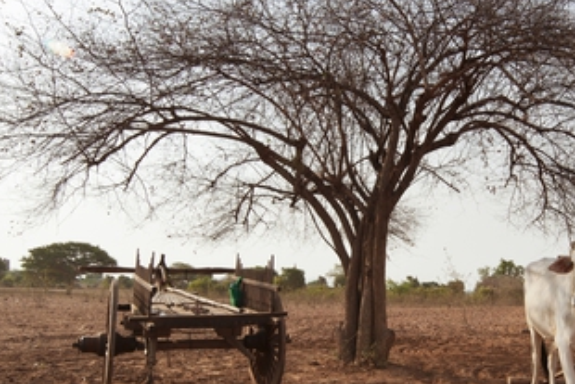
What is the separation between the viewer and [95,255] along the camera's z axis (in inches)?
1637

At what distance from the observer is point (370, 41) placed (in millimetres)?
8604

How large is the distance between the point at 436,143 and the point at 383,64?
1.47 meters

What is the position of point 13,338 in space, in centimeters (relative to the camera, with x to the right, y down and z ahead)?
(-419, 231, 1267)

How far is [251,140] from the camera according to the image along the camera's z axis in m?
9.90

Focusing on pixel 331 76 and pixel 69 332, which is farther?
pixel 69 332

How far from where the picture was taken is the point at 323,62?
350 inches

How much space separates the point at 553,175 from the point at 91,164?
229 inches

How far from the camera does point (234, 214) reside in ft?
40.4

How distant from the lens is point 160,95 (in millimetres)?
8940

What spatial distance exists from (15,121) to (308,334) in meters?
6.94

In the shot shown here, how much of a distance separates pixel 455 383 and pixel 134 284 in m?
3.65

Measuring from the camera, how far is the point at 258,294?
7908 millimetres

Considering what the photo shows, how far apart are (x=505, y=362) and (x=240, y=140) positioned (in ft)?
14.9

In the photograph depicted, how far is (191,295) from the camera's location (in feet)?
29.4

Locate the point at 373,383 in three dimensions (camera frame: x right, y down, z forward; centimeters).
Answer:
(98, 216, 842)

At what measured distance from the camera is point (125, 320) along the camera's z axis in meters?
7.10

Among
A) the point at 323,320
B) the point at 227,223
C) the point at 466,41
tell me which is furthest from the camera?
the point at 323,320

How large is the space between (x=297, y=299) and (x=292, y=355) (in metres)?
15.7

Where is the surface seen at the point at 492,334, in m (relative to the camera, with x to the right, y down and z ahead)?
(3.81, 2.67, 13.59)

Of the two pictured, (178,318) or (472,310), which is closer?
(178,318)

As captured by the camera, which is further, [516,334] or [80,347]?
[516,334]

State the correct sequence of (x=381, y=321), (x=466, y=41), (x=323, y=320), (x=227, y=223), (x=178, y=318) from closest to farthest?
(x=178, y=318) → (x=466, y=41) → (x=381, y=321) → (x=227, y=223) → (x=323, y=320)
